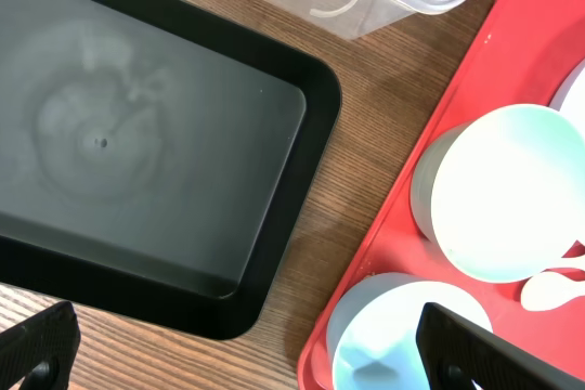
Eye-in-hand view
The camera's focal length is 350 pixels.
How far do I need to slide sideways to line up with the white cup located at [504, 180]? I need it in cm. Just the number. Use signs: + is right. 19.9
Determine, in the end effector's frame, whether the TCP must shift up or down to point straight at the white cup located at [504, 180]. down
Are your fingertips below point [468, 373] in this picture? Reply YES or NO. NO
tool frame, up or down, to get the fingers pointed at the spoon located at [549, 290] down
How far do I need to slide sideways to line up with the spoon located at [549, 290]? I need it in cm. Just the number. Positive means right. 25.2
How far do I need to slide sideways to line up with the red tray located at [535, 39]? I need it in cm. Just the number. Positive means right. 21.5
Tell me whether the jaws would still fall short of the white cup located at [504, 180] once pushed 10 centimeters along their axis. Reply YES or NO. YES
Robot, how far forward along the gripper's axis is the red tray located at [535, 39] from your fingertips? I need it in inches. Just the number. 8.6
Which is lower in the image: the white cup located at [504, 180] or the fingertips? the fingertips
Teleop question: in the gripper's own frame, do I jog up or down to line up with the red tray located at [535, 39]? up
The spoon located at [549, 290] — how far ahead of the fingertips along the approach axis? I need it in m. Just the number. 0.158
